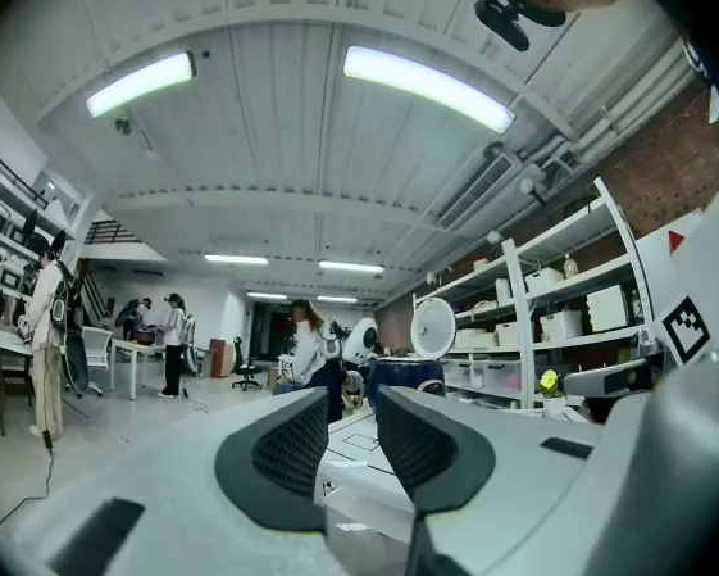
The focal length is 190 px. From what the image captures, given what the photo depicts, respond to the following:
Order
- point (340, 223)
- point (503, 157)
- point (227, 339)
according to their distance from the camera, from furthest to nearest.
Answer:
point (227, 339), point (340, 223), point (503, 157)

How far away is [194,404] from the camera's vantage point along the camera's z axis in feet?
6.431

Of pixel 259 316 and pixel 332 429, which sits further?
pixel 259 316

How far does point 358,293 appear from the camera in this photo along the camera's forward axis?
5431 millimetres

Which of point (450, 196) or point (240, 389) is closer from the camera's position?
point (450, 196)

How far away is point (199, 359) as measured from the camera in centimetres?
364.5

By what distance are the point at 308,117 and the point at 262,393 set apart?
433.3 centimetres

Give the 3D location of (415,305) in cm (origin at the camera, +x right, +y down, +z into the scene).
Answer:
(98.9, 31.3, 333.1)

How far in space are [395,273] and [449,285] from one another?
2.346 meters

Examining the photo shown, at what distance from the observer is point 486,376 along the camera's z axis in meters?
1.636

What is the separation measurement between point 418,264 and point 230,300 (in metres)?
4.679

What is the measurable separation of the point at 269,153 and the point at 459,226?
8.041 ft

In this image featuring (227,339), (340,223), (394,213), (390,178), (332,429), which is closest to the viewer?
(332,429)

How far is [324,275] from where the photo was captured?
4757 millimetres

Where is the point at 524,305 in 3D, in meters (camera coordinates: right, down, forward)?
(1.422, 0.149, 1.389)

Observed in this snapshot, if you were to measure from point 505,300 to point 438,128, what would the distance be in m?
1.709

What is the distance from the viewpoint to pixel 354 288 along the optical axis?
5351mm

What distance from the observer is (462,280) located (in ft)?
7.349

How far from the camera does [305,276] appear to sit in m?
4.977

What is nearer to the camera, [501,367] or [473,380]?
[501,367]

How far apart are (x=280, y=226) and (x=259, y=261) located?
75.9 cm

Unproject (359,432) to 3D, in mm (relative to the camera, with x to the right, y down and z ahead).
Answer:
(4, 448, 516)

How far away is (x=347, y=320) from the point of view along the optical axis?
18.844ft
